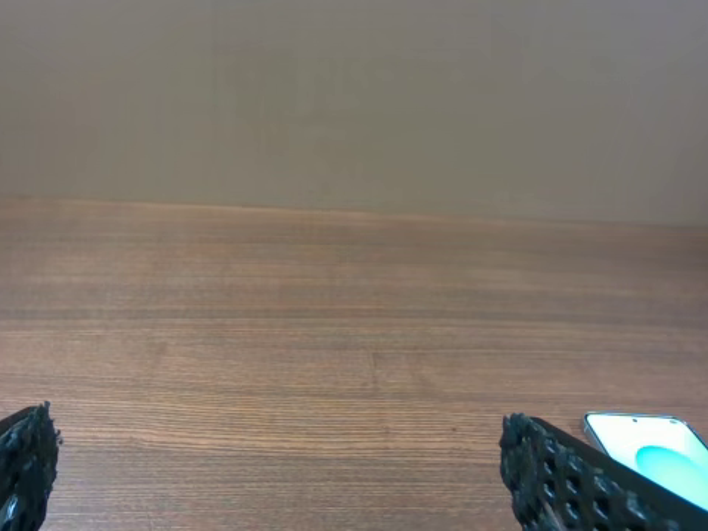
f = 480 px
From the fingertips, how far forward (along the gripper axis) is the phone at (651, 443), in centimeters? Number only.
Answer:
16
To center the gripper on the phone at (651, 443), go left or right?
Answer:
right
